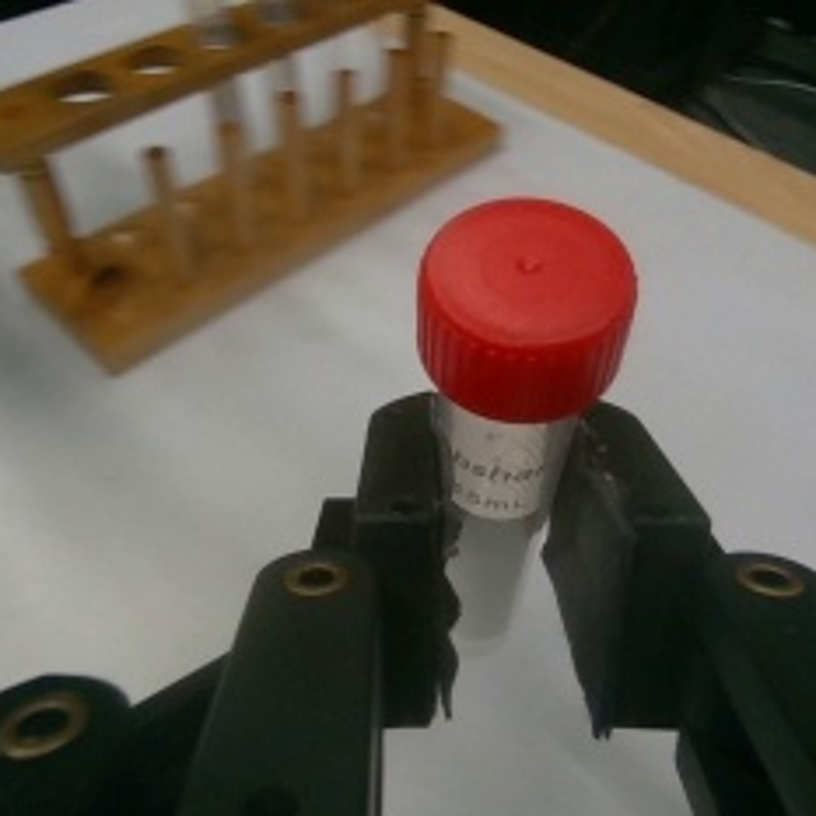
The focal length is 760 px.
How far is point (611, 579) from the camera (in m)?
0.077
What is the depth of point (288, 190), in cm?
32.5
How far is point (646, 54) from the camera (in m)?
1.505
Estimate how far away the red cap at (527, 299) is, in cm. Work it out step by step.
Actual span ≈ 1.9 cm
Opposite edges: (527, 201), (527, 422)
Span in the image = 422 - 201 = 221 px
Distance = focal length · actual span / span in the image = 760 · 1.9 / 221 = 6.5 cm
